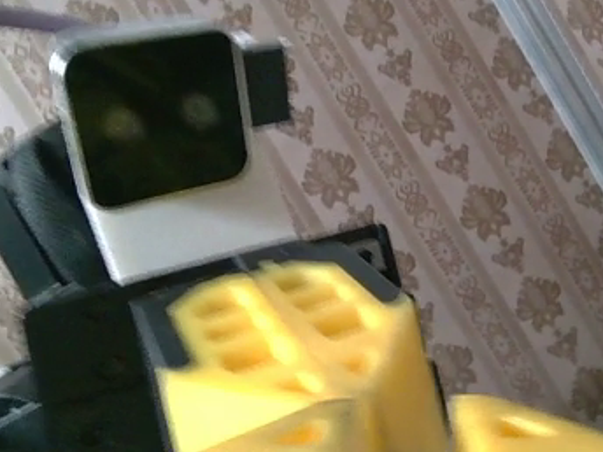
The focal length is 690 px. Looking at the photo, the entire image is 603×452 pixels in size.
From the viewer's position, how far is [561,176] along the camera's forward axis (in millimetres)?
841

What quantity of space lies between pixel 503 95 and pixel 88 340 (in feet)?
2.45

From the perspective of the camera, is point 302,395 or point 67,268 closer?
point 302,395

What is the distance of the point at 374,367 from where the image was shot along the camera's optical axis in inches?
4.69

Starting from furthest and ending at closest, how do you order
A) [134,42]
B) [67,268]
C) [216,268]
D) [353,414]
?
1. [67,268]
2. [216,268]
3. [134,42]
4. [353,414]

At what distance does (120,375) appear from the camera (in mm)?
180

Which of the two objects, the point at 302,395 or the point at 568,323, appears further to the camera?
the point at 568,323

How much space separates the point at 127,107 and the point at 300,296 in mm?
64

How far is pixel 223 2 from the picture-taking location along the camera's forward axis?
0.78 meters

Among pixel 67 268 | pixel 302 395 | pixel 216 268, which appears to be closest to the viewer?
pixel 302 395

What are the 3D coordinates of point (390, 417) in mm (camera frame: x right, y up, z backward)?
(15, -31, -114)

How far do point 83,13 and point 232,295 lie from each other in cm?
67.5

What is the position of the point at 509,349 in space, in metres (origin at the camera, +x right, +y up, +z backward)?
(0.255, -0.152, -0.828)

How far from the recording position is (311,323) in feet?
0.46

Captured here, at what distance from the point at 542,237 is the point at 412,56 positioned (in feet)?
0.91

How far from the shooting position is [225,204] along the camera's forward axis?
192mm

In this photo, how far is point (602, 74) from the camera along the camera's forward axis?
78.1 cm

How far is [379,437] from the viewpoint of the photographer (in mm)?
110

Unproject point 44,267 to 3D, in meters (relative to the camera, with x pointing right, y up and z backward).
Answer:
(-0.089, -0.014, -0.257)

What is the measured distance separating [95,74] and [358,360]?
0.307 ft

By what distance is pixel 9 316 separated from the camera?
740 mm

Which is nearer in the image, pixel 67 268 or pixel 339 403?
pixel 339 403

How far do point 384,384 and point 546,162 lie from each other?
2.583 feet
